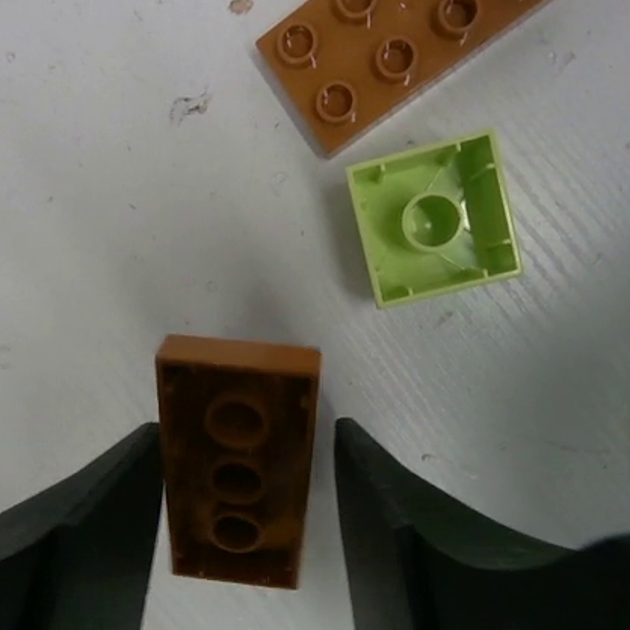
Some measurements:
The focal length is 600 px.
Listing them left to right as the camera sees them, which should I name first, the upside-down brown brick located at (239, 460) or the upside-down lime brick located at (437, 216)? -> The upside-down brown brick.
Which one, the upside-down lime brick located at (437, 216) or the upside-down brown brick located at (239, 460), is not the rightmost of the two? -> The upside-down brown brick.
